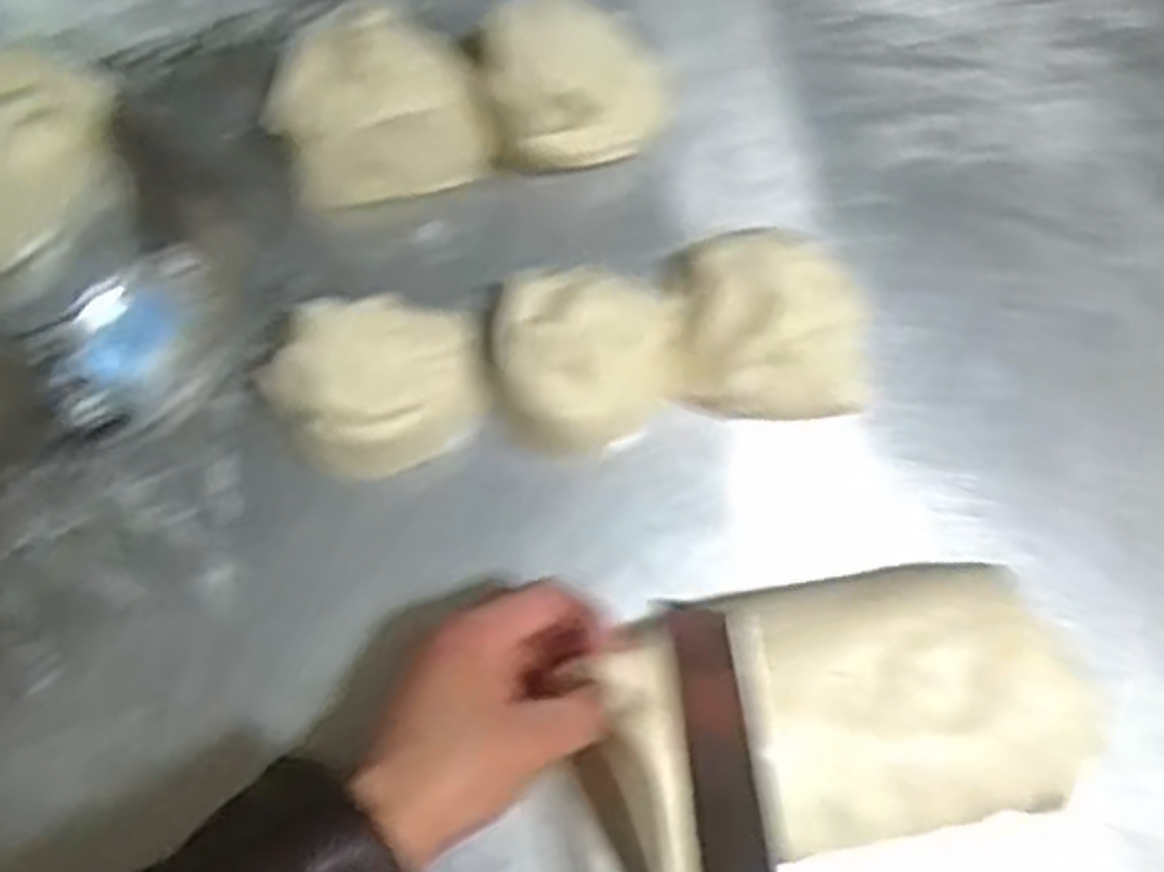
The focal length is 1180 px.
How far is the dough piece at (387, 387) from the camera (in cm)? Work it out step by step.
Endpoints: (258, 385), (485, 385)
Physical size: about 10.4 cm
Size in pixels = 485 - 258 = 227 px
Depth = focal length * physical size / size in pixels = 1180 * 10.4 / 227 = 54.1 cm
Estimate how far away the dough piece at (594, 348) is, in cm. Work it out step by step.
Endpoints: (490, 361), (678, 363)
Physical size: about 8.9 cm
Size in pixels = sqrt((678 - 490)^2 + (363 - 361)^2) = 188 px
Depth = focal length * physical size / size in pixels = 1180 * 8.9 / 188 = 55.9 cm
